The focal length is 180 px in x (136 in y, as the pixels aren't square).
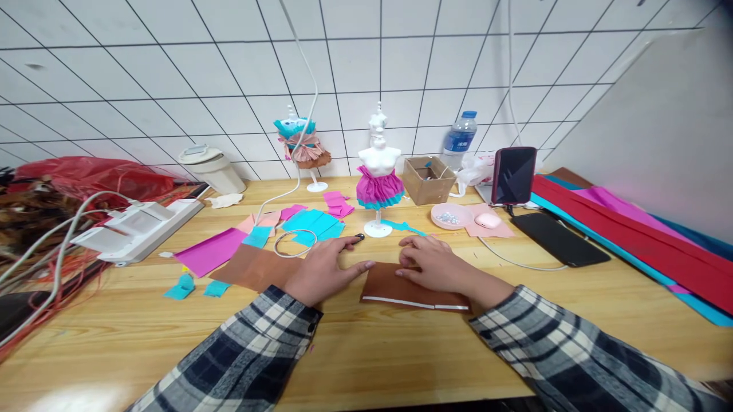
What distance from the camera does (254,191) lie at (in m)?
0.54

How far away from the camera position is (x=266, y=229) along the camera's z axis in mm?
398

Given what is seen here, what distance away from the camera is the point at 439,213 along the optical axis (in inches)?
16.53

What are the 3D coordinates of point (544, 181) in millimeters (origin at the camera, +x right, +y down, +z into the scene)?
(476, -98, 496)

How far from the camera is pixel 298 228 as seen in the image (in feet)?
1.32

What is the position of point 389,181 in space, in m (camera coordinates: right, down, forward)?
(0.025, -0.053, 0.264)

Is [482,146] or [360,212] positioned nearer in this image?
[360,212]

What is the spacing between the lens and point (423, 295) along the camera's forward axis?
0.28m

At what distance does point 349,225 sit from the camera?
0.41 meters

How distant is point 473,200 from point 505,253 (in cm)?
19.2

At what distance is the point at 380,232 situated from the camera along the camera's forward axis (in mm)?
390

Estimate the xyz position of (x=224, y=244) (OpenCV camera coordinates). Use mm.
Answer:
(-304, 97, 366)

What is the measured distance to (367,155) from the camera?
231 millimetres

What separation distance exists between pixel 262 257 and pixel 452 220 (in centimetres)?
41.1

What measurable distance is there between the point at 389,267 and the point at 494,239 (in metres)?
0.23

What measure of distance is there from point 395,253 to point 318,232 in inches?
6.93

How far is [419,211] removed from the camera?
45.1 cm

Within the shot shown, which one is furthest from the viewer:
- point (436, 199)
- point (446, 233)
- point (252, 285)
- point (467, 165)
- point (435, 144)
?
point (435, 144)

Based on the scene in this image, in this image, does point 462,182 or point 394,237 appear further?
point 462,182

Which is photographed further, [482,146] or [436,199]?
[482,146]

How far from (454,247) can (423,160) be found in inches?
12.49

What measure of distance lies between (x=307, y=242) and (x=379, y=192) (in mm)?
220

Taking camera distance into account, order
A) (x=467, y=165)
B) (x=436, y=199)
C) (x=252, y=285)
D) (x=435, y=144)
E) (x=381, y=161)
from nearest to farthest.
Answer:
1. (x=381, y=161)
2. (x=252, y=285)
3. (x=436, y=199)
4. (x=467, y=165)
5. (x=435, y=144)
